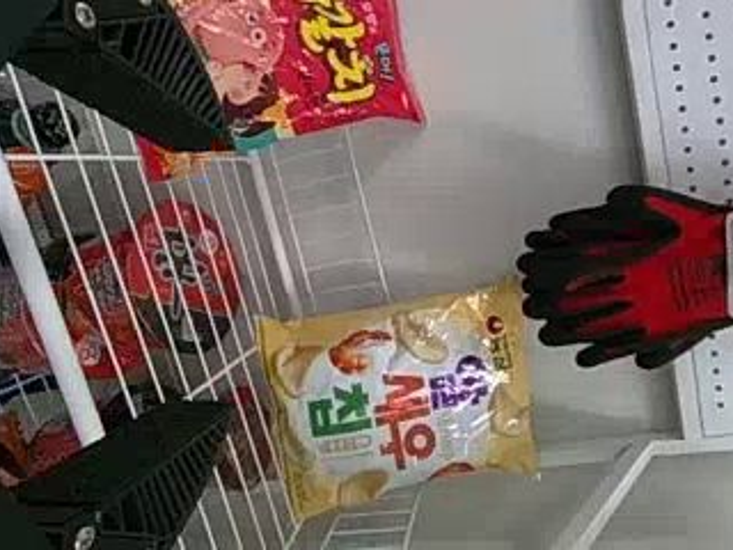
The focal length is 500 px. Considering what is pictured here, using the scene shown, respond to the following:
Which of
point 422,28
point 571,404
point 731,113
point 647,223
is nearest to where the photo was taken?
point 647,223

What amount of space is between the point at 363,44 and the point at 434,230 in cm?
17.1

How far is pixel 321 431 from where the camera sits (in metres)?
0.419

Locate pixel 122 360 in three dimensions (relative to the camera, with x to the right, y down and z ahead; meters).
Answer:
(-0.220, 0.078, 0.472)

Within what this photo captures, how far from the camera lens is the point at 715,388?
0.408 m

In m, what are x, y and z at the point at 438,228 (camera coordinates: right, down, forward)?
(0.068, -0.044, 0.462)

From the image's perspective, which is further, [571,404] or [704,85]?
[571,404]

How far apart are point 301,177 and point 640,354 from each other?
335mm

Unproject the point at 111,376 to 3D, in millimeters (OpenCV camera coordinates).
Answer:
(-235, 94, 481)

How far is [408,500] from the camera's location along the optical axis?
50.9 cm

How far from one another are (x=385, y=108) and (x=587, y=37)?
17.9 centimetres

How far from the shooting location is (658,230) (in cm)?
33.6

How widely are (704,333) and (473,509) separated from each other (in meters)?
0.291

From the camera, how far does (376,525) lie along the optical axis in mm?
503

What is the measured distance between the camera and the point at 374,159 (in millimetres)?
464

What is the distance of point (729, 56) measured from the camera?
0.355m

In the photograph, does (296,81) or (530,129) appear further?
(530,129)

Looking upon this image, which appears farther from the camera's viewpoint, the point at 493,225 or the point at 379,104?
the point at 493,225

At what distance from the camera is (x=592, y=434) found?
464mm

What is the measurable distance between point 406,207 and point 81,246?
298mm

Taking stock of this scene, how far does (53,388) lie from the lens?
0.602 metres

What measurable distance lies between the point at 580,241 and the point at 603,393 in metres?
0.180

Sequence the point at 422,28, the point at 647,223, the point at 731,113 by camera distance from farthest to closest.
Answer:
the point at 422,28 > the point at 731,113 > the point at 647,223
